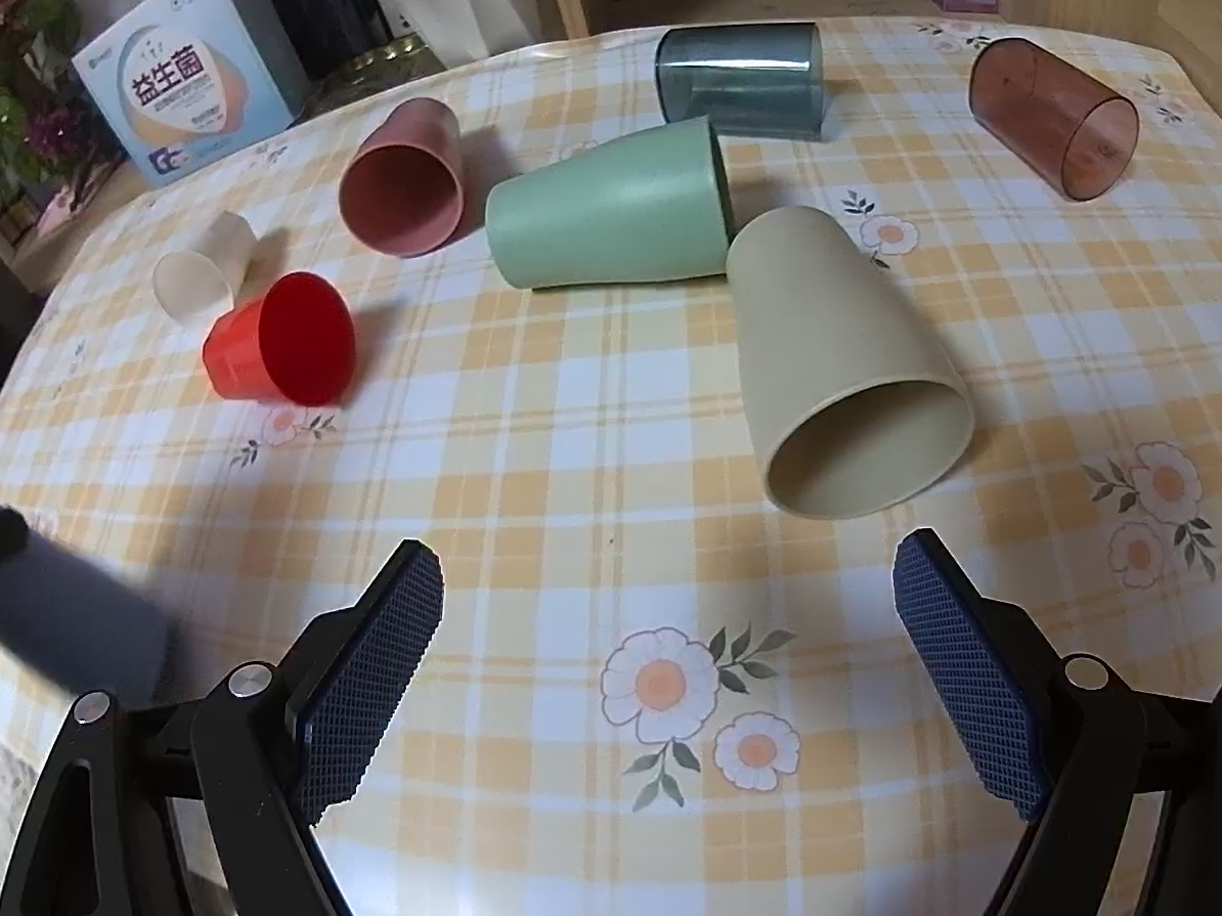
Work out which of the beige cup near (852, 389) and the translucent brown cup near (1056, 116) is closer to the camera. the beige cup
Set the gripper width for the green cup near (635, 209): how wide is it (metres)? 0.060 m
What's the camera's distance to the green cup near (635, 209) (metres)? 0.248 m
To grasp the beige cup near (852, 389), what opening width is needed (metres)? 0.063 m
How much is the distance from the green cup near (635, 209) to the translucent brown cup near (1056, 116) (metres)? 0.230 m
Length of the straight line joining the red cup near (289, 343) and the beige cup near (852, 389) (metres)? 0.243 m
